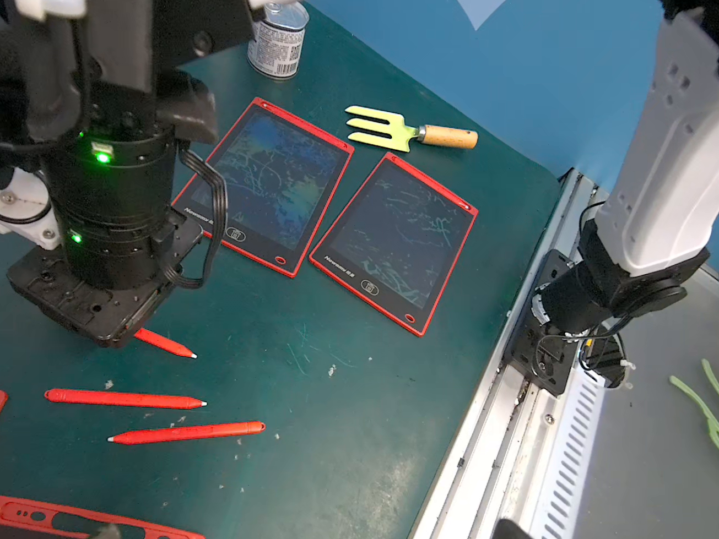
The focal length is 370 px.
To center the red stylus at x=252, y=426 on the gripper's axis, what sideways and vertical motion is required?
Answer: 4.3 centimeters left, 11.9 centimeters down
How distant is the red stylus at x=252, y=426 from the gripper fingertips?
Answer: 21.0 centimeters
